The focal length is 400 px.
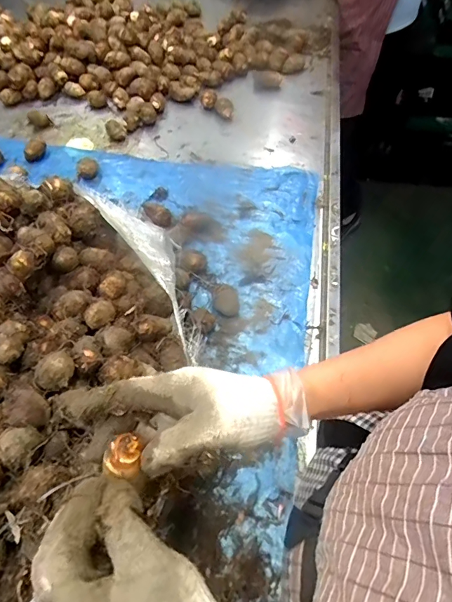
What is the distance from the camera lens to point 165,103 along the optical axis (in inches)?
35.47

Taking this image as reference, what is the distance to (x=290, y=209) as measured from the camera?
0.740 meters

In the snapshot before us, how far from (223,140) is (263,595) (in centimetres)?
78.0

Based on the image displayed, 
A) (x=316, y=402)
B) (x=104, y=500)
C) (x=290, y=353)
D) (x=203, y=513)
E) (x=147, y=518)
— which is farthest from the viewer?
(x=290, y=353)

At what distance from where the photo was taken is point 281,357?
23.76 inches

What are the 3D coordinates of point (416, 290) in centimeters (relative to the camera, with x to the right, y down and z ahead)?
(68.5, -3.7, 144.9)

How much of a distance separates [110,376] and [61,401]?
59 mm

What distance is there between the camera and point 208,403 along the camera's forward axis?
309mm

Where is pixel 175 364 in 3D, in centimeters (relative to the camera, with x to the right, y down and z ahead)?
(-6.4, 8.1, 51.2)

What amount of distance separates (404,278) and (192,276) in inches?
42.49

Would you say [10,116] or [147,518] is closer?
[147,518]

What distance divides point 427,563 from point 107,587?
0.186m

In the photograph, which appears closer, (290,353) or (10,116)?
(290,353)

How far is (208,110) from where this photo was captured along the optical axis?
88.7 centimetres

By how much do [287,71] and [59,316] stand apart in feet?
2.577

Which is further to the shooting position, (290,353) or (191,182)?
(191,182)

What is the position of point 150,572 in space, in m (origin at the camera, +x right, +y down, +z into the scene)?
(-0.047, 0.171, 0.253)

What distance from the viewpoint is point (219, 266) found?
694 mm

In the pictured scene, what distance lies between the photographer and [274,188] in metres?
0.765

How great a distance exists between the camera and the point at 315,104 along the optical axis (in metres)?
0.872

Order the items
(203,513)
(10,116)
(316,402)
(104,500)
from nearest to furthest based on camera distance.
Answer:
(104,500)
(316,402)
(203,513)
(10,116)

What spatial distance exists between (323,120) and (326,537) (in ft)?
2.598

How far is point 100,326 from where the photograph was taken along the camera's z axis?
1.642 ft
